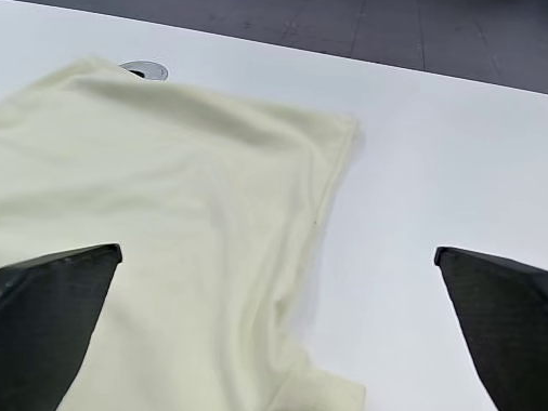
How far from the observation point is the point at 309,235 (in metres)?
0.243

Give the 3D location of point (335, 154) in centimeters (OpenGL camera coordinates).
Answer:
(5.7, 4.7, -30.6)

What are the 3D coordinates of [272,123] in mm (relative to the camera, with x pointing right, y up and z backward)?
(-1, 79, -326)

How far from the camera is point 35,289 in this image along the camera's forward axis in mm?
66

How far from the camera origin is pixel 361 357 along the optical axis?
18.2 cm

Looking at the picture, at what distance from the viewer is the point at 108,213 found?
0.249 m

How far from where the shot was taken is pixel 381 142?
322 millimetres

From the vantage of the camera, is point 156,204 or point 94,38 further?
point 94,38

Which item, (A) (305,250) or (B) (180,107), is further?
(B) (180,107)

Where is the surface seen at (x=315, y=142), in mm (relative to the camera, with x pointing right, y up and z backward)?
(40, 60, -317)

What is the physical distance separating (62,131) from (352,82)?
0.981 ft

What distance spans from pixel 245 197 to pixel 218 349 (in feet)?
0.397

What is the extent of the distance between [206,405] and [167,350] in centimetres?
3.8

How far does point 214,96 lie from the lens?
0.336 metres

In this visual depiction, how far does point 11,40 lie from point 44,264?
0.486 metres

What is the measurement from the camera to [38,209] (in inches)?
9.77

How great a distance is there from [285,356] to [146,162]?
19.8 centimetres

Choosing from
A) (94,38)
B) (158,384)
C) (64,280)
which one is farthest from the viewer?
(94,38)

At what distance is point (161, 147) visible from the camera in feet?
0.987

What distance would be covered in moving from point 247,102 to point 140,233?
0.573 ft

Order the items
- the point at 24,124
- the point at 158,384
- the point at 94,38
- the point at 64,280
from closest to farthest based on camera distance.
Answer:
the point at 64,280 → the point at 158,384 → the point at 24,124 → the point at 94,38

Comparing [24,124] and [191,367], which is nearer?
[191,367]

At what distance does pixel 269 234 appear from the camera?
0.792 feet
